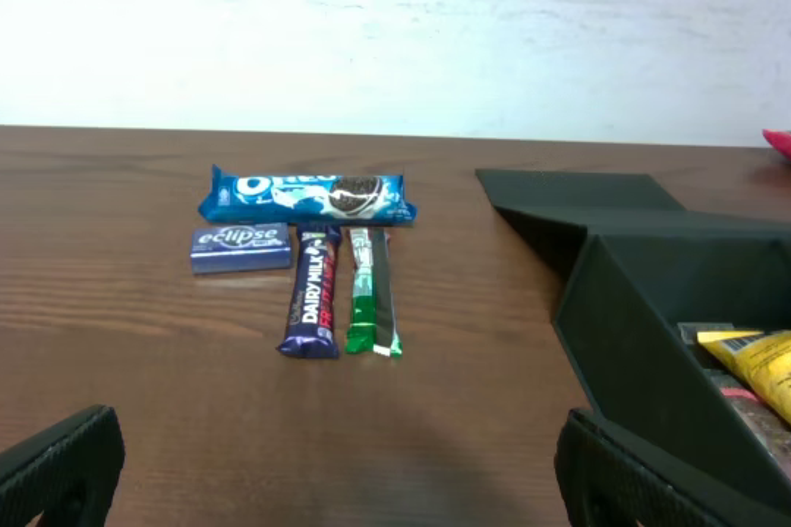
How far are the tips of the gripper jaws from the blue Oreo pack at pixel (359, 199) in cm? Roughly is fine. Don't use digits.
Thirty-three centimetres
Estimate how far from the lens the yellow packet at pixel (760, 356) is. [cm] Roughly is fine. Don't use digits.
Thirty centimetres
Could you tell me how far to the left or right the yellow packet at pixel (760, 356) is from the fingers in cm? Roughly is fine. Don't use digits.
Twenty-seven centimetres to the right
